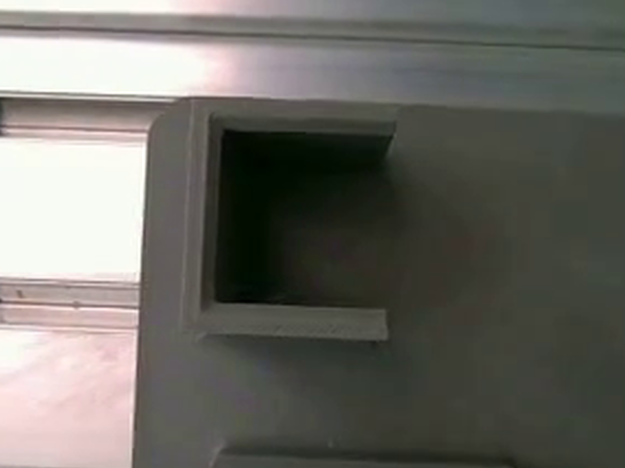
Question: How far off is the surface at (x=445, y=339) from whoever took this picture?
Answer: 17.7 cm.

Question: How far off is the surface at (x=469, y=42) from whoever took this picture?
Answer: 19.0 cm.

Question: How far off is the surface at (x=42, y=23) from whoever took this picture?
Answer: 19.1 cm.

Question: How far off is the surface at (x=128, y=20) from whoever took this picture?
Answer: 19.1 cm.

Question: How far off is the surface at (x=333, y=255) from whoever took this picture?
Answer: 17.9 cm.

